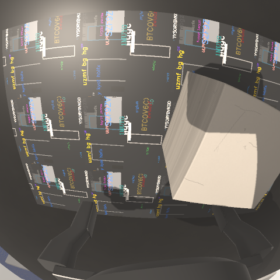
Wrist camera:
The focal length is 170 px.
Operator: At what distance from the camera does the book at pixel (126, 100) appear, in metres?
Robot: 0.102 m
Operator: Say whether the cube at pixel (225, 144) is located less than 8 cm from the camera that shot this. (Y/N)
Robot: Y
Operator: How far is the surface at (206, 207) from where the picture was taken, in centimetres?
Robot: 14.4 cm
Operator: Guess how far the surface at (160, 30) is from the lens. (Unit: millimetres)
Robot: 83 mm
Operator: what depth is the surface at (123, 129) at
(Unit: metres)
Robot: 0.111 m
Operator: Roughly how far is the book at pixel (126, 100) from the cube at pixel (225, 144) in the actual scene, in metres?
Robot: 0.064 m
